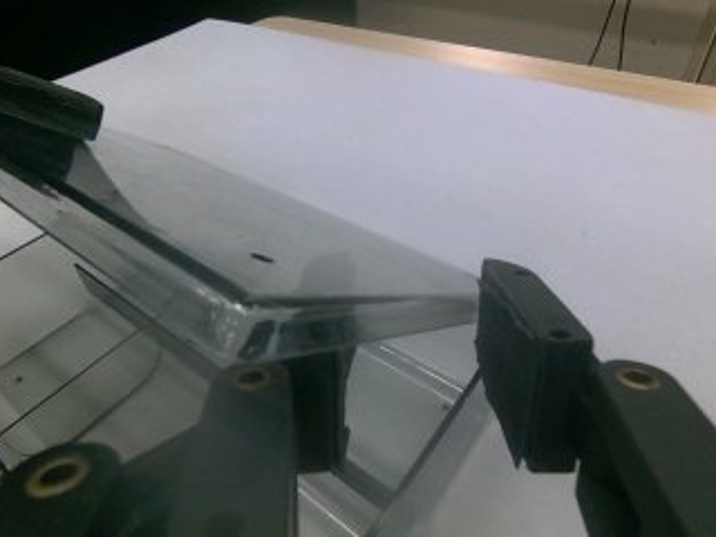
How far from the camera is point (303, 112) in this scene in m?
0.368

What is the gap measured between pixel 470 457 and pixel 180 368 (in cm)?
11.9

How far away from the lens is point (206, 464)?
0.177 feet

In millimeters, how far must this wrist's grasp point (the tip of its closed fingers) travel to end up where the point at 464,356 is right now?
91

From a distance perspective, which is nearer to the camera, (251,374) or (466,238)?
(251,374)

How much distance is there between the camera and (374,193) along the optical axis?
0.284 metres

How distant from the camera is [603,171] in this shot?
11.07 inches

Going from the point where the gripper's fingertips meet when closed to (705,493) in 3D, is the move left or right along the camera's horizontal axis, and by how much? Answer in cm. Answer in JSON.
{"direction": "right", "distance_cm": 2.3}

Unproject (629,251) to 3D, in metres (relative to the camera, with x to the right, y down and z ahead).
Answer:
(0.132, -0.008, 0.232)

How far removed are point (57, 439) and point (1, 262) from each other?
7.2 centimetres

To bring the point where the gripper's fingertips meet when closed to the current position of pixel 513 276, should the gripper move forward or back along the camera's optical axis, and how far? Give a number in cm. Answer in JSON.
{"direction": "back", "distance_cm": 2.2}

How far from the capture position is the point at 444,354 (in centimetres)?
19.4

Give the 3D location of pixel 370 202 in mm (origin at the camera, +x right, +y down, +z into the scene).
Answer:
(7, -38, 279)

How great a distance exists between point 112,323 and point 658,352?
0.233 metres

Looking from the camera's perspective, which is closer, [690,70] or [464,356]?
[464,356]

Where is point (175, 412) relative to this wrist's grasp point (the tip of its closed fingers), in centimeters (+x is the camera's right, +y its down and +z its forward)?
(-8.1, 4.8, 7.3)

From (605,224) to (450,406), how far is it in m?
0.137

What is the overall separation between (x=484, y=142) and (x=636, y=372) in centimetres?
27.0

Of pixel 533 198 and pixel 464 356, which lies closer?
pixel 464 356

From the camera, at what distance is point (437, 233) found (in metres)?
0.253

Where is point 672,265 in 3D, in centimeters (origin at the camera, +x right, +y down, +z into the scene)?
(14.7, -0.2, 22.3)

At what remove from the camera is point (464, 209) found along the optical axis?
26.7cm

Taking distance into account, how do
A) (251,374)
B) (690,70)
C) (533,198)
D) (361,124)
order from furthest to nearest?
(690,70), (361,124), (533,198), (251,374)

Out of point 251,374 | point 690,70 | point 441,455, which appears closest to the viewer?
point 251,374

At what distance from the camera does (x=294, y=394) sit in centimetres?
7.3

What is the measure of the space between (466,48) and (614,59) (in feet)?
3.424

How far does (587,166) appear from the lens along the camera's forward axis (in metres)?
0.286
